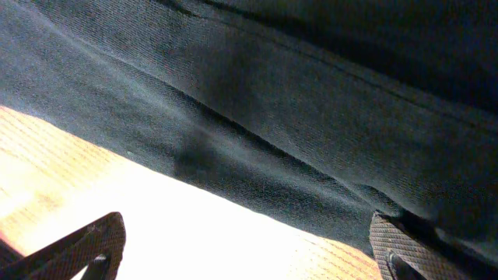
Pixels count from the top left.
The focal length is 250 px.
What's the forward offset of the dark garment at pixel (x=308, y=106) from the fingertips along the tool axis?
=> 0.4 inches
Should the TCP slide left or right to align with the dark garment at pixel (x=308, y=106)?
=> Right
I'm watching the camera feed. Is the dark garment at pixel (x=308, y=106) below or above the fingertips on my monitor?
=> Above
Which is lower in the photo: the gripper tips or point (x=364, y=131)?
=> The gripper tips
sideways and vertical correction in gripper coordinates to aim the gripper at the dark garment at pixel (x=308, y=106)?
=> Right by 0.8 inches; up by 1.8 inches
